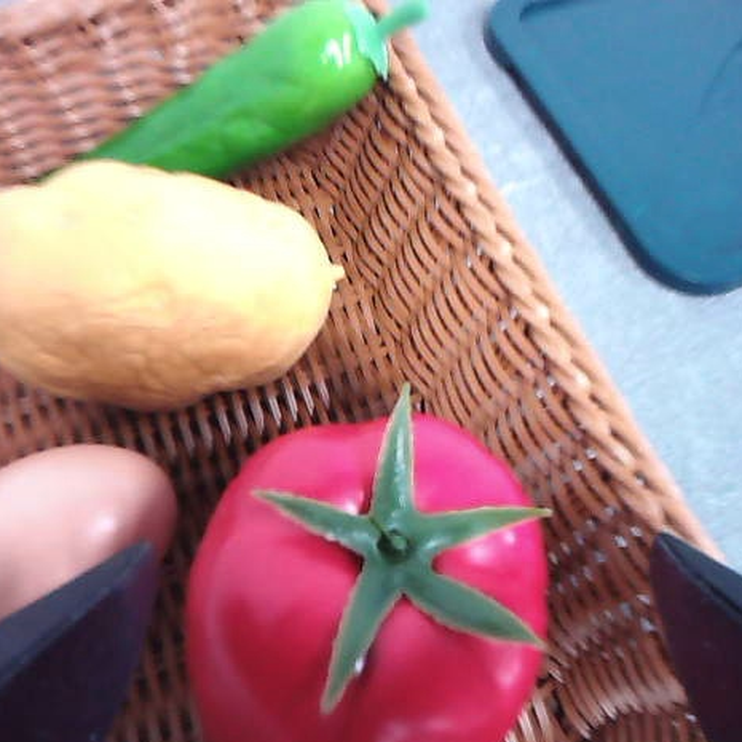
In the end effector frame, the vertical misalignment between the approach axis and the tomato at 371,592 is 0.5 inches down.
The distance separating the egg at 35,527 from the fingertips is 3.8 inches.
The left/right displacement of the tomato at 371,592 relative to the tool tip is 0.3 inches to the left.
